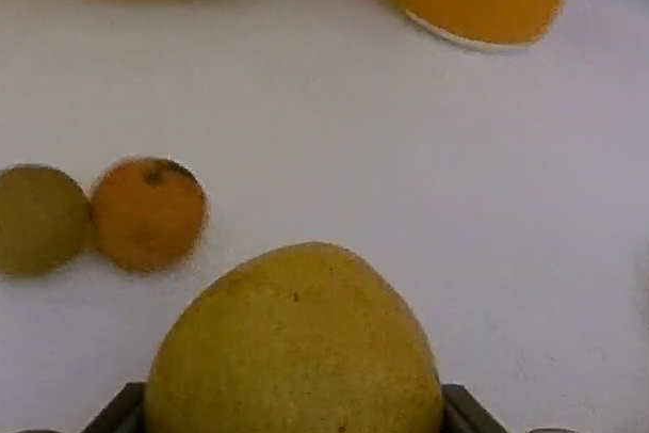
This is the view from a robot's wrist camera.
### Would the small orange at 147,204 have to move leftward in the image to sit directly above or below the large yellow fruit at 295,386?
no

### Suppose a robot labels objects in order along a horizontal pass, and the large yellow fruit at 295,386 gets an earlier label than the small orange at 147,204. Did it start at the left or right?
right

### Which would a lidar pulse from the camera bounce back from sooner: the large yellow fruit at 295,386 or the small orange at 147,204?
the large yellow fruit

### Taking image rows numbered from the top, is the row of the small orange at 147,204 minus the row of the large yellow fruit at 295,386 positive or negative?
negative

